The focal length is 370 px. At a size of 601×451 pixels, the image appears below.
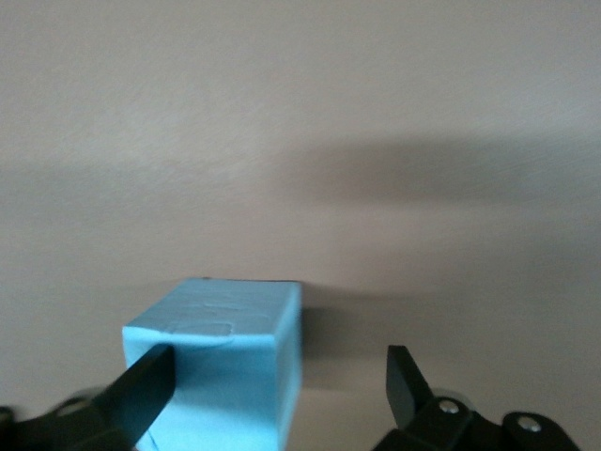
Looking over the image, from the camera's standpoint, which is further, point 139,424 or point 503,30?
point 503,30

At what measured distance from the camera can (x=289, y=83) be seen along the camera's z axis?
167mm

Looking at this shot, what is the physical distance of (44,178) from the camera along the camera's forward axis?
185 millimetres

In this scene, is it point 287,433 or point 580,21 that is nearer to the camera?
point 580,21

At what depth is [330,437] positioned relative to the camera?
7.75 inches

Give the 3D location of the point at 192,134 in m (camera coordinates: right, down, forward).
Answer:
(-0.054, -0.046, 0.175)

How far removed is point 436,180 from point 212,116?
0.11 meters

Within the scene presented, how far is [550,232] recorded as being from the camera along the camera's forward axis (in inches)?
6.66

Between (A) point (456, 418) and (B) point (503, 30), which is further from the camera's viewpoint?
(B) point (503, 30)

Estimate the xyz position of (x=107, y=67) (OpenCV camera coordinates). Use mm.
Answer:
(-94, -78, 173)

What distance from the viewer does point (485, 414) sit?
18.7cm

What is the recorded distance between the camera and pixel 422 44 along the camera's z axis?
160 millimetres

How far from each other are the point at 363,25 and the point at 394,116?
42 mm

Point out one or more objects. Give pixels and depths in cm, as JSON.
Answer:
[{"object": "blue block", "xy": [226, 363], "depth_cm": 13.9}]

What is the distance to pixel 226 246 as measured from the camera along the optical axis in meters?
0.18

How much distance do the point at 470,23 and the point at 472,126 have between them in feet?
0.14

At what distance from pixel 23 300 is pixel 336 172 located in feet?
0.60

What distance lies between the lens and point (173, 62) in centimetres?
17.0
